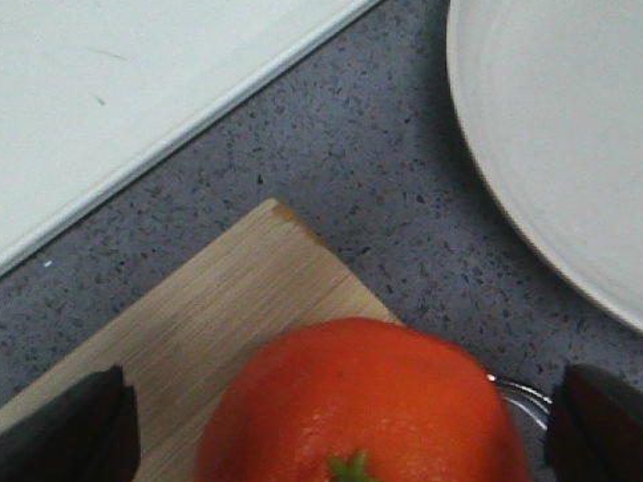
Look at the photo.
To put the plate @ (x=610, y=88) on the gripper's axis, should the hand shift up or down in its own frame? up
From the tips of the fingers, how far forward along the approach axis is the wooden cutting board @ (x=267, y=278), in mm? 72
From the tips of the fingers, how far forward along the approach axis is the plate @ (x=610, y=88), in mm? 135
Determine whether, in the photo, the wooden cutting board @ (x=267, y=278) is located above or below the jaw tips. above
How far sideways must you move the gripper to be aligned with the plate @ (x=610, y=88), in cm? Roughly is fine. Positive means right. 9
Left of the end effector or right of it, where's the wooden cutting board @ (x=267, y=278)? left
